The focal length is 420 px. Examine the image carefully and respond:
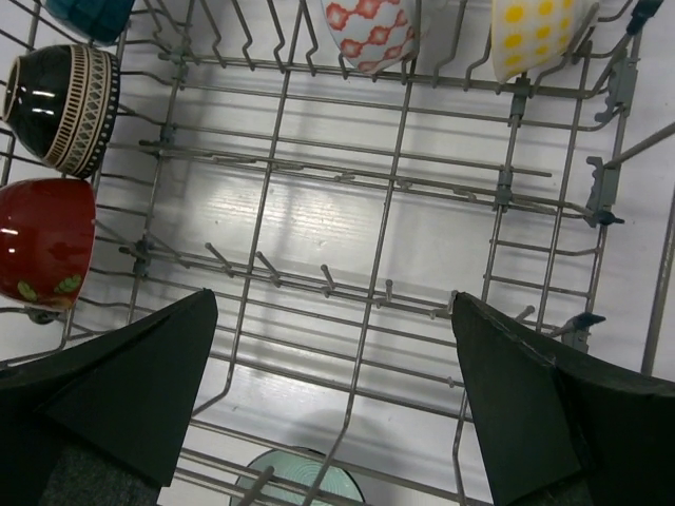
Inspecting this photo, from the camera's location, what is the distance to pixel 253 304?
39.4 cm

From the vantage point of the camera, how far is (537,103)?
1.148 feet

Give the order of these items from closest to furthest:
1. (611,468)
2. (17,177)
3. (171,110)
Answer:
1. (611,468)
2. (171,110)
3. (17,177)

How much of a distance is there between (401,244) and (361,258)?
3.8 cm

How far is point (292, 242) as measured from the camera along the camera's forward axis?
389mm

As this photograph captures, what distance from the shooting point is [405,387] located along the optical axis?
364 millimetres

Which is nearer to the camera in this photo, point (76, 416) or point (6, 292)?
point (76, 416)

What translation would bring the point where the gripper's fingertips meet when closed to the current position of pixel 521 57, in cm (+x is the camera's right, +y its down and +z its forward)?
(12.0, -14.5, 11.9)

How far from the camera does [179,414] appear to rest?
0.120 metres

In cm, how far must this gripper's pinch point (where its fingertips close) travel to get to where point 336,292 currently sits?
21.6

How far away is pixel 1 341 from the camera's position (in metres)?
0.442

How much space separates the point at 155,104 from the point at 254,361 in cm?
27.8

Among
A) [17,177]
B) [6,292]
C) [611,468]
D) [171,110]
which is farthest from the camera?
[17,177]

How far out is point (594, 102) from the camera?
1.146 ft

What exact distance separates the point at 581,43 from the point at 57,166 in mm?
443

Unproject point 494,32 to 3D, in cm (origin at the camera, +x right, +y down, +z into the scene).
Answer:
(9.1, -13.5, 25.3)

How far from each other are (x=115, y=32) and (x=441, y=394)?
1.369 feet

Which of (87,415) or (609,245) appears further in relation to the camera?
(609,245)

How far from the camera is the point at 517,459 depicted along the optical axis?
9.3 cm

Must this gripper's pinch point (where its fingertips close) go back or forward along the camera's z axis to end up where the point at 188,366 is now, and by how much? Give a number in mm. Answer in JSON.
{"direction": "back", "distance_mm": 23}

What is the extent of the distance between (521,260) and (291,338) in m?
0.215

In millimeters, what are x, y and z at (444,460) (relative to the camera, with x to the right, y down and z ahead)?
(85, 180, 353)

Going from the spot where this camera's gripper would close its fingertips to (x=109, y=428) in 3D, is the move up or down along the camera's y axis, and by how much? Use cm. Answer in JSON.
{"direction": "down", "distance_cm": 1.9}

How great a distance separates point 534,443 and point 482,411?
3.4 centimetres

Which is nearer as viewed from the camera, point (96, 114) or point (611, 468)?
point (611, 468)

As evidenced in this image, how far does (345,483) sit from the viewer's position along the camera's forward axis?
0.359 metres

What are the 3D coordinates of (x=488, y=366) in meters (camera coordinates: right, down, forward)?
(0.038, 0.031, 0.111)
